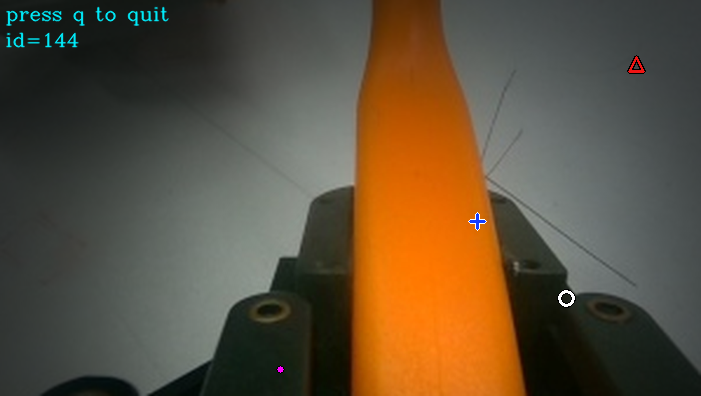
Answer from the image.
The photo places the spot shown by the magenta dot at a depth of 6.0 centimetres.
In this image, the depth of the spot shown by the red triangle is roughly 24.8 centimetres.
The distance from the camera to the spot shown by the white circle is 7.4 centimetres.
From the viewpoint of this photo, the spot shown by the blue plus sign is 8.1 centimetres away.
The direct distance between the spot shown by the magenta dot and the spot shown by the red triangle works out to 25.5 centimetres.
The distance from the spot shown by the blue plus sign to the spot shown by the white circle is 1.8 centimetres.
